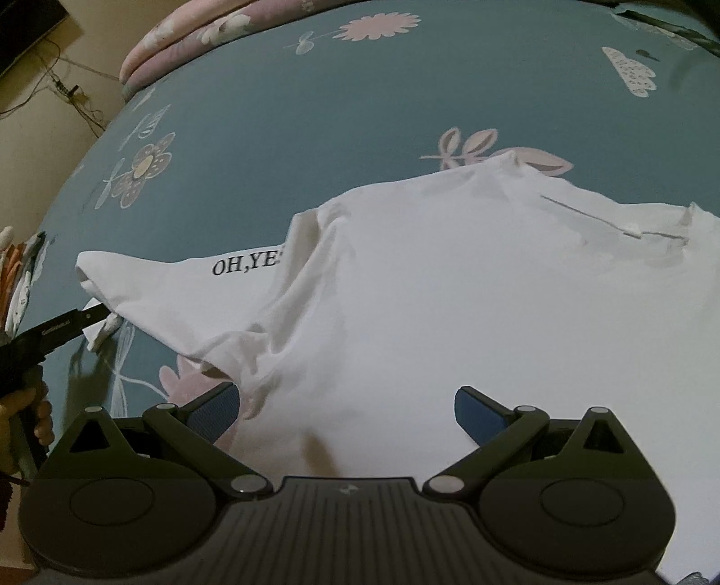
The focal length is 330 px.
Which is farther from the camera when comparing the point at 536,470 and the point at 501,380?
the point at 501,380

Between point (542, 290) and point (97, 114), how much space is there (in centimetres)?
211.6

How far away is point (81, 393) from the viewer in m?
0.308

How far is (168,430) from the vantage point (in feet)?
0.256

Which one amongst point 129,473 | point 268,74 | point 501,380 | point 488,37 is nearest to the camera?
point 129,473

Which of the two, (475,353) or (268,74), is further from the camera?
(268,74)

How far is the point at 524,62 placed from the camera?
280mm

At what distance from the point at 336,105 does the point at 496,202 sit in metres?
0.230

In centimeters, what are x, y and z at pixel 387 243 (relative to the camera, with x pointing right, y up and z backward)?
(2.5, 4.7, -23.8)

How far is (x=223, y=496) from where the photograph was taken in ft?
0.186

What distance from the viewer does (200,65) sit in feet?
2.207

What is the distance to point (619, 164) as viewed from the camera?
197 millimetres

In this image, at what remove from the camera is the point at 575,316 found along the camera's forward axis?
17.3 centimetres

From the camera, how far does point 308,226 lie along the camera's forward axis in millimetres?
268

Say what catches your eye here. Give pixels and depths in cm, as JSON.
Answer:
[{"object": "white t-shirt", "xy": [405, 306], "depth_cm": 21.4}]

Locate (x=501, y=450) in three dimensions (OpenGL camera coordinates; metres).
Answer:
(0.037, -0.035, -0.072)

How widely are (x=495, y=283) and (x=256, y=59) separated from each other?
2.088 ft

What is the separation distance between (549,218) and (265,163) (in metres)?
0.283
